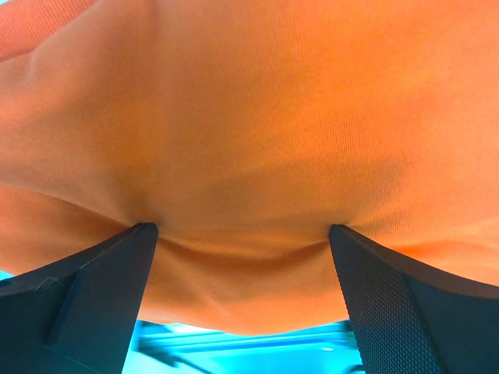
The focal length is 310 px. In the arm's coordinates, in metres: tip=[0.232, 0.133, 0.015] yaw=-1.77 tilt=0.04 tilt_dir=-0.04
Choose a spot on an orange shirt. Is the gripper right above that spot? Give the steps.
Orange shirt: pixel (243, 125)
Going straight down, the gripper lands at: (240, 226)
Error right in the image ≈ 0.002 m
Error up in the image ≈ 0.056 m
Image right, in the arm's axes = (cos(yaw), sin(yaw)) = (cos(-1.77), sin(-1.77)) = (-0.198, -0.980)
Image up, in the arm's axes = (-sin(yaw), cos(yaw)) = (0.980, -0.198)
Move = error right × image right + error up × image up = 0.002 × (-0.198, -0.980) + 0.056 × (0.980, -0.198) = (0.054, -0.013) m
Target = tip + move = (0.232, 0.133) + (0.054, -0.013) = (0.286, 0.120) m
Distance to move = √(0.054² + (-0.013)²) = 0.056 m
Lined up (within 0.02 m)? 0.056 ≥ 0.02, so no
